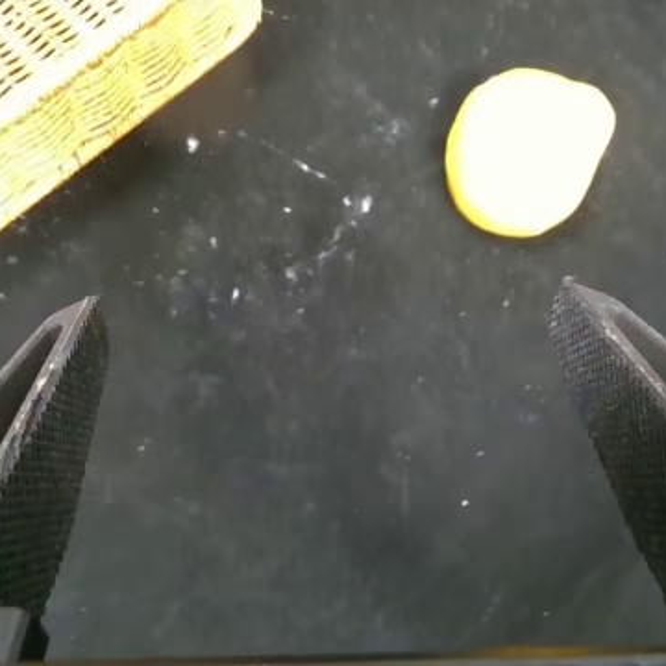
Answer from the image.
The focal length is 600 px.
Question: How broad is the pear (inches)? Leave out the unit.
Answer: 2.6

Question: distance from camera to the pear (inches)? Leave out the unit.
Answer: 10.2

